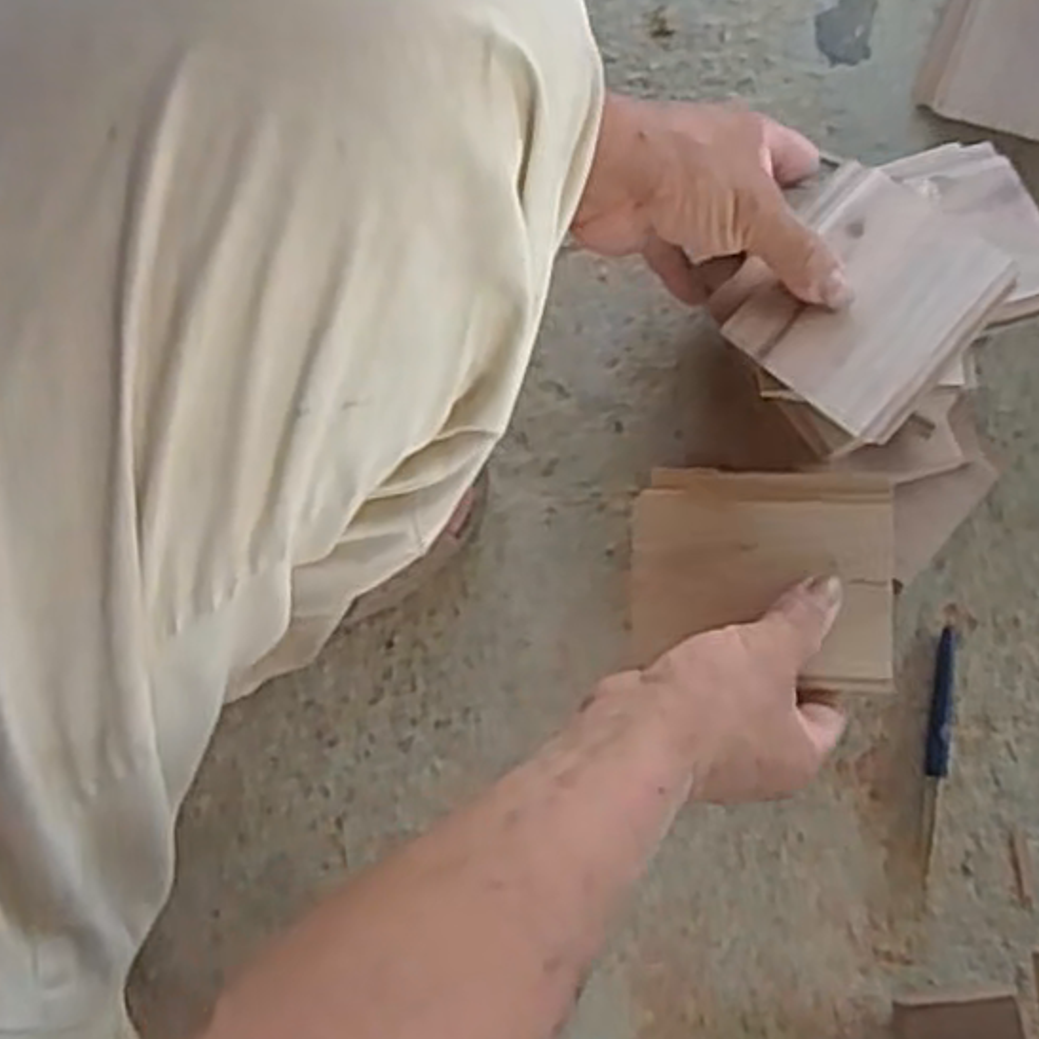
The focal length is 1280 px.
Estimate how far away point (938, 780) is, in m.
0.620
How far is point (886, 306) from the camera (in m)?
0.570
